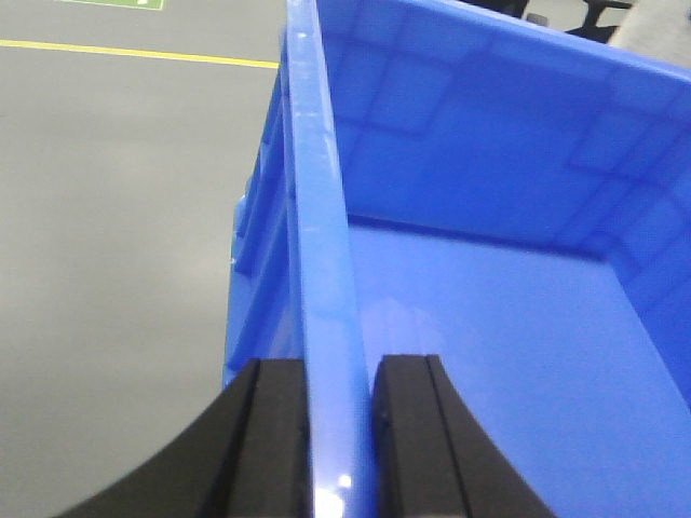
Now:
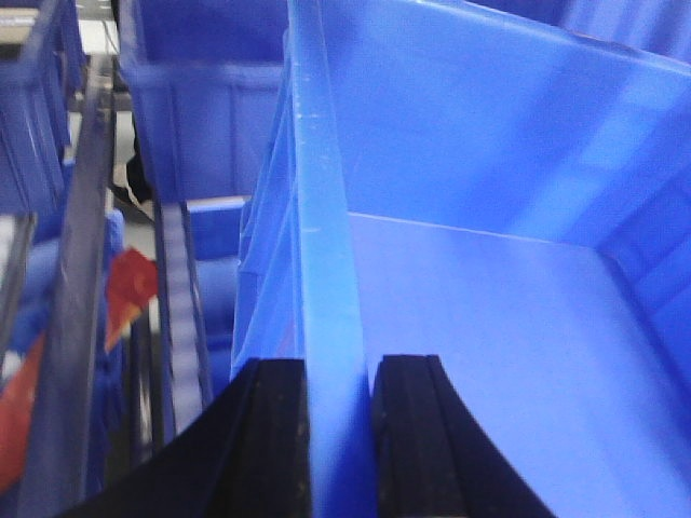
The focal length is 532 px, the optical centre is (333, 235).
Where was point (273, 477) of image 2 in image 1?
on the gripper
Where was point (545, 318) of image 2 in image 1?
[532, 313]
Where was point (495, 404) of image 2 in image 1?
[481, 393]
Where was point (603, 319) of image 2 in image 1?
[587, 315]
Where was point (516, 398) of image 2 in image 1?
[502, 388]
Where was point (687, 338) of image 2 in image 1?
[667, 332]
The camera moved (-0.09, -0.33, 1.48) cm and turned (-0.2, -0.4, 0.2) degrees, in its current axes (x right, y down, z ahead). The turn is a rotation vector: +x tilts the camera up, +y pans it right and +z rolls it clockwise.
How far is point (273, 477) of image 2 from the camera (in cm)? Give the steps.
Match in image 1: it moves with the camera, so can't triangulate
Depth by eye ≈ 7.8 cm
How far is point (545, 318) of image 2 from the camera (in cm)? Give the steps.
Match in image 1: (532, 313)
Lens distortion: small
With the camera's turn undone = (532, 313) rotated by (0.2, 0.4, -0.2) degrees = (536, 311)
Parallax in x = 536 - 545 = -9 px, too small to triangulate
Depth by eye ≈ 37.2 cm
